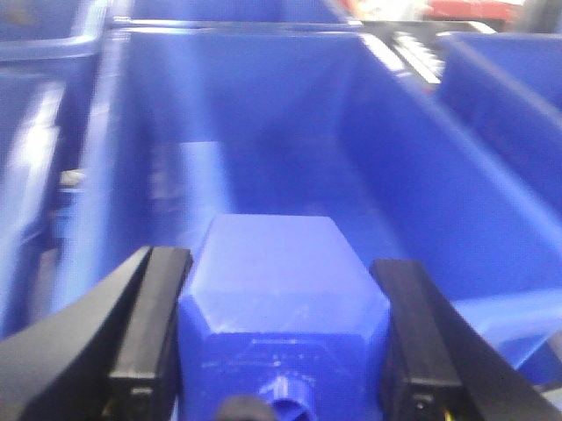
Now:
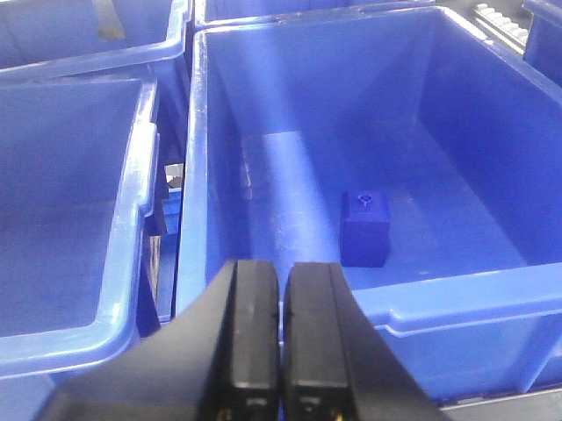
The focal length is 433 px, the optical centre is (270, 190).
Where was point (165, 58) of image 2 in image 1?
[78, 55]
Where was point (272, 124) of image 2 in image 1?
[192, 133]
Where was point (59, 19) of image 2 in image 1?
out of view
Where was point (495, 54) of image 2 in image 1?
[405, 90]
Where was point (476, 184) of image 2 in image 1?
[384, 208]
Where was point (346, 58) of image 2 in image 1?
[270, 74]
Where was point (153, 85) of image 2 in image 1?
[61, 83]
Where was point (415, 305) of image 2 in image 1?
hidden
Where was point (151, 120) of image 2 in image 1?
[54, 121]
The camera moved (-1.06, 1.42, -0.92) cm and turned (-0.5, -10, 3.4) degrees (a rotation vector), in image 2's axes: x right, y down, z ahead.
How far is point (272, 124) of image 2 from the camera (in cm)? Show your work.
In image 1: (192, 133)
Lens distortion: small
With the camera's turn undone = (192, 133) rotated by (0.5, 10, -3.4) degrees = (265, 133)
Shift in y = 133 - 124 = 9 px, too small to triangulate
Depth ≈ 67.5 cm
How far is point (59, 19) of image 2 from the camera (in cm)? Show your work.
In image 1: out of view, so can't triangulate
Depth ≈ 75.6 cm
